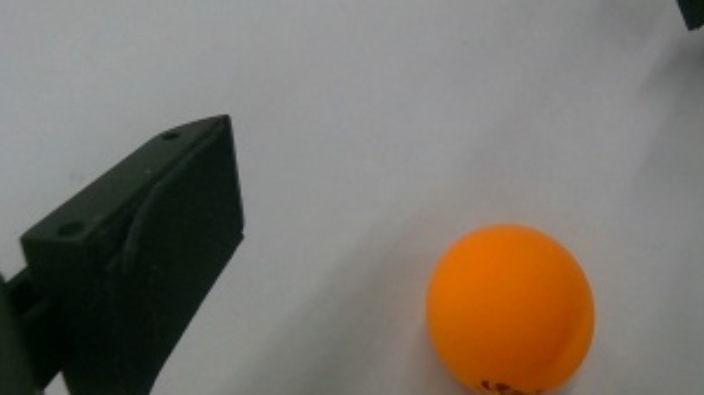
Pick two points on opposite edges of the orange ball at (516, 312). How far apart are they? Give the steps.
True size ≈ 3.8 cm
Opposite edges: (426, 312), (595, 312)
Size in pixels = 595 − 426 = 169 px
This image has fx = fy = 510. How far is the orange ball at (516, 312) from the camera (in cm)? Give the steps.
Depth = focal length × true size / size in pixels = 510 × 3.8 / 169 = 11.5 cm
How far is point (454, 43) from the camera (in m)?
0.204
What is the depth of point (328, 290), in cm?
14.0
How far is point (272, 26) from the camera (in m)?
0.194
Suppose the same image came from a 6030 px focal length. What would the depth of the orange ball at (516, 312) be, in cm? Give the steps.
Depth = focal length × true size / size in pixels = 6030 × 3.8 / 169 = 135.6 cm
